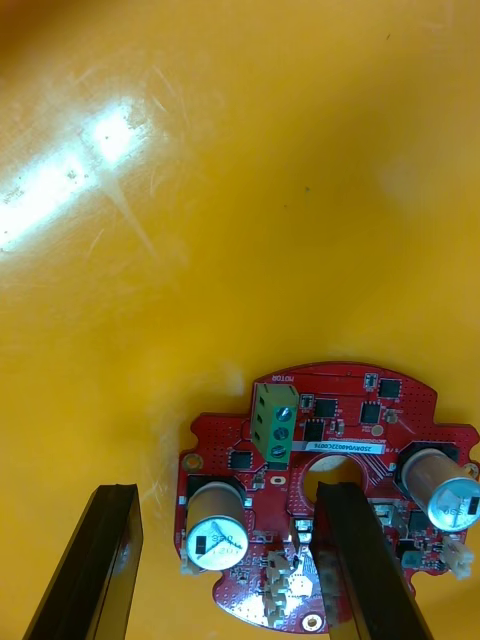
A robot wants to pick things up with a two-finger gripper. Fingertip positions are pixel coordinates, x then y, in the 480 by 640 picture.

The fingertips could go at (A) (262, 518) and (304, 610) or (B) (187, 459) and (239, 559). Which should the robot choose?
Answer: B

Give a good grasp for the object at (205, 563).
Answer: [[145, 514], [284, 505]]

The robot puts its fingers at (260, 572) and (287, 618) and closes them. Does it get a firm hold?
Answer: No

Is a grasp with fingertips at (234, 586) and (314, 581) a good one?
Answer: Yes

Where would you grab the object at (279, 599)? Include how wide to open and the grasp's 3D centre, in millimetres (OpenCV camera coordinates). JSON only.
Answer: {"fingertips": [[232, 591], [316, 581]], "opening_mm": 26, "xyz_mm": [14, 85, 119]}

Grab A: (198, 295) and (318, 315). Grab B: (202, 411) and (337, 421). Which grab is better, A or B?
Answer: B

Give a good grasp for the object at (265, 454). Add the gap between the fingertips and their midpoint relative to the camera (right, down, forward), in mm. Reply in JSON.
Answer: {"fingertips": [[215, 408], [326, 424]], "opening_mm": 31, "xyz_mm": [11, 29, 106]}

